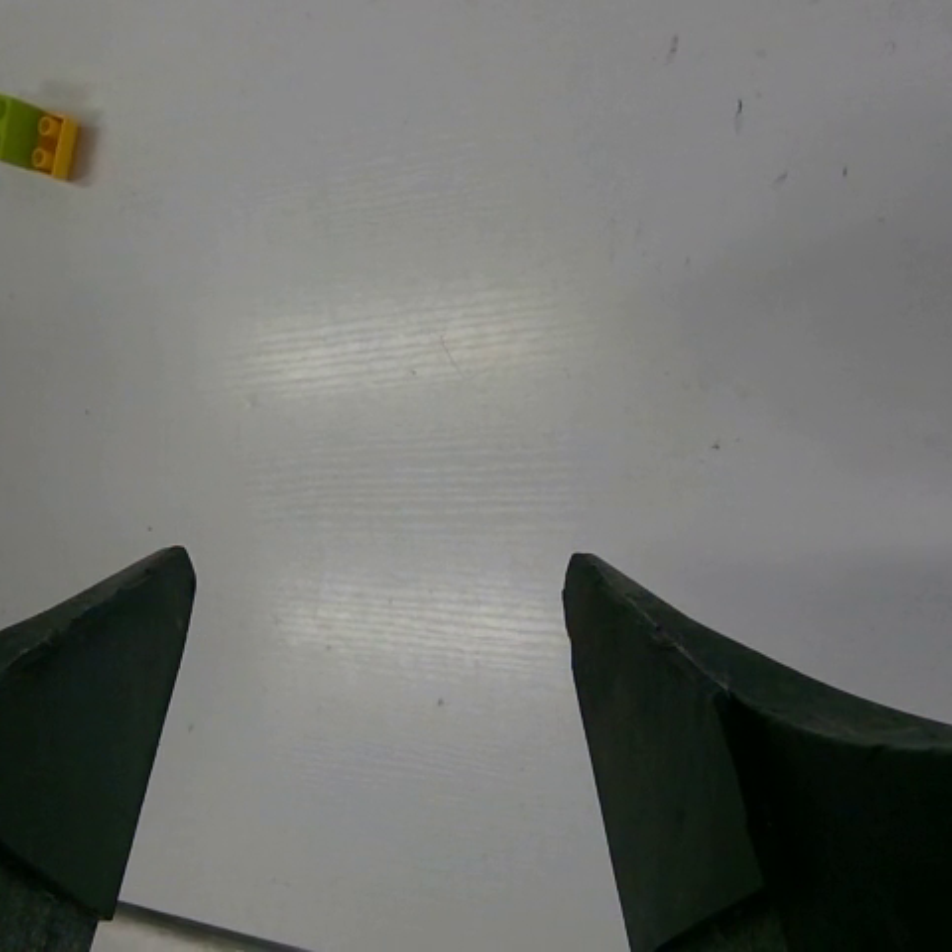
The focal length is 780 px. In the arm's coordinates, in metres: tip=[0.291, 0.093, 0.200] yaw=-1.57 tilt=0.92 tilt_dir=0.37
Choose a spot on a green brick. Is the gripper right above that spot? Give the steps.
Green brick: at (0, 123)
Where the gripper would land: (592, 501)
Error right in the picture: about -0.285 m
Error up in the picture: about 0.183 m
Picture right, in the arm's axes = (cos(yaw), sin(yaw)) = (cos(-1.57), sin(-1.57)) = (0.001, -1.000)
Picture up, in the arm's axes = (-sin(yaw), cos(yaw)) = (1.000, 0.001)
Move = error right * picture right + error up * picture up = -0.285 * (0.001, -1.000) + 0.183 * (1.000, 0.001) = (0.183, 0.285) m
New position = tip + move = (0.291, 0.093) + (0.183, 0.285) = (0.474, 0.378) m
Length of the move = sqrt(0.183^2 + 0.285^2) = 0.339 m
Lined up (within 0.02 m)? 0.339 >= 0.02, so no
